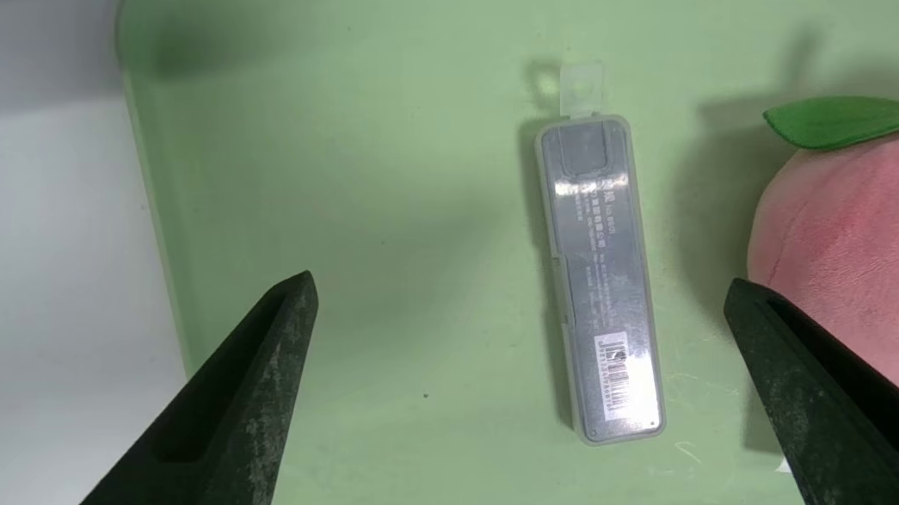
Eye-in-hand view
the peach at x=890, y=255 depth	16cm.
the case at x=601, y=281 actual length	13cm.
the case at x=601, y=281 distance from lens	21cm.
gripper opening for the case at x=601, y=281	4cm.
